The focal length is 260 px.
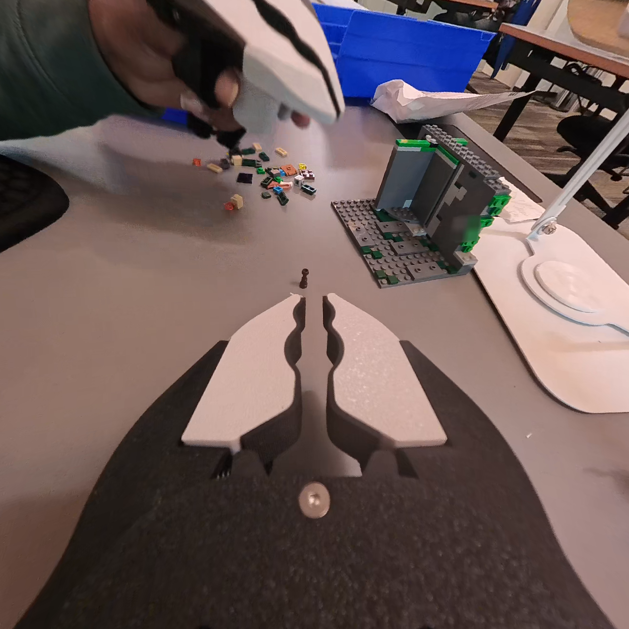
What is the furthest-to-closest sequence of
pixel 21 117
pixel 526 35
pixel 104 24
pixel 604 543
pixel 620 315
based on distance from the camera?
pixel 526 35
pixel 620 315
pixel 21 117
pixel 104 24
pixel 604 543

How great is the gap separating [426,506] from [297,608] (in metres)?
0.03

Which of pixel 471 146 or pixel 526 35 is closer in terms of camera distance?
pixel 471 146

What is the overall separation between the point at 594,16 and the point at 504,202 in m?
0.13

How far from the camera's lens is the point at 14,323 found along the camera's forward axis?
0.17 m

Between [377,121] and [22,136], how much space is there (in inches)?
18.54

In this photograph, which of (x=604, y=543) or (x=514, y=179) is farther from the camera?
(x=514, y=179)

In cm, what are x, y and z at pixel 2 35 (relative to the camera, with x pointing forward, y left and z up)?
(17.7, 20.9, 18.7)

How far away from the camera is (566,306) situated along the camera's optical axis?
0.23m

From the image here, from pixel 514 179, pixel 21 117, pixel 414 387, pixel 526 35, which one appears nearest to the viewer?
pixel 414 387

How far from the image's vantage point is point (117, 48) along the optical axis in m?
0.18

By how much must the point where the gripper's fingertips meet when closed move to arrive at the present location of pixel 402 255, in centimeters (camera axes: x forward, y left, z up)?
(10.9, -8.4, 4.8)

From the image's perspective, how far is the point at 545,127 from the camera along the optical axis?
3.04 meters

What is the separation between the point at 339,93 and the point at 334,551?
208mm

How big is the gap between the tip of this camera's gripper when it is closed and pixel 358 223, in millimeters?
164

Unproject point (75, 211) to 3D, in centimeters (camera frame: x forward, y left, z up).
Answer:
(23.6, 21.4, 9.2)

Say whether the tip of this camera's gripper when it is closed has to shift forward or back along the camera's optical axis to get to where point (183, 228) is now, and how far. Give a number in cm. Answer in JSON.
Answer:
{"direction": "forward", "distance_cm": 9.8}

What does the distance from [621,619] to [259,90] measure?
330 millimetres

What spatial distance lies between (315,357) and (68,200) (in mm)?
269

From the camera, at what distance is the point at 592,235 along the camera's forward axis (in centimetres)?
32.8

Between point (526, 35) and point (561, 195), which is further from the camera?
point (526, 35)

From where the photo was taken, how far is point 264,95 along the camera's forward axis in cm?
16.0

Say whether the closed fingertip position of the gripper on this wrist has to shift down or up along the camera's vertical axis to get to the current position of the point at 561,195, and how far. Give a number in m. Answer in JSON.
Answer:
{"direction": "up", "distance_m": 0.106}

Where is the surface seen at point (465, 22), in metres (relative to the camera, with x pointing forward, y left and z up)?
(2.482, -1.419, 2.744)

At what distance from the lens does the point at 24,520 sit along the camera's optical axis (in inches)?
4.62

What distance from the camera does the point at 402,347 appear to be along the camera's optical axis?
0.09 meters

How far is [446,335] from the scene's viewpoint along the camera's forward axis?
0.681 ft
